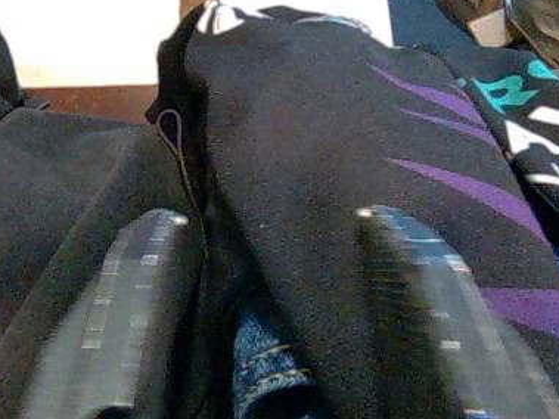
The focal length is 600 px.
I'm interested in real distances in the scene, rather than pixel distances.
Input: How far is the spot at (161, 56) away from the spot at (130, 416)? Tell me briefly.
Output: approx 5.4 inches
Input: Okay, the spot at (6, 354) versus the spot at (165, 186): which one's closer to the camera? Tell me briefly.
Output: The spot at (6, 354) is in front.
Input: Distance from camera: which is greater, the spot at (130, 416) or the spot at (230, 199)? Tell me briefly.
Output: It's the spot at (230, 199).
